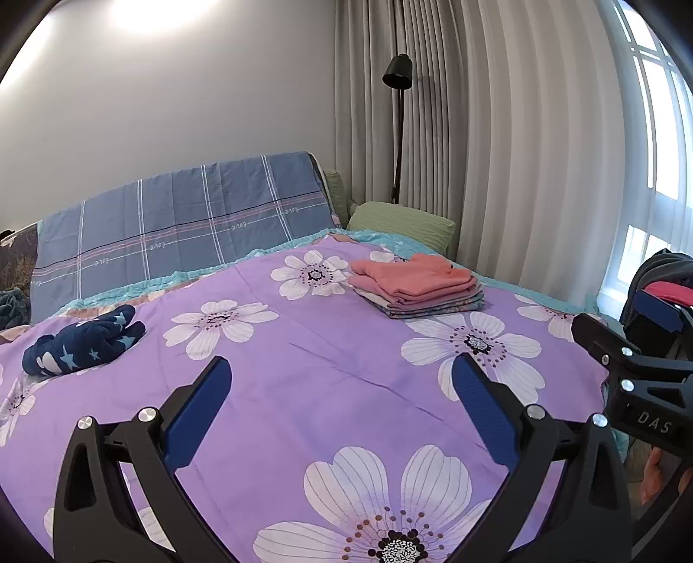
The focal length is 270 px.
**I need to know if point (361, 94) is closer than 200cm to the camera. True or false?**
True

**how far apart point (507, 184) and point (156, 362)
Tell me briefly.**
I'd say 124.1cm.

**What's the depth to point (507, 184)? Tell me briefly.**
The depth is 89.4cm.

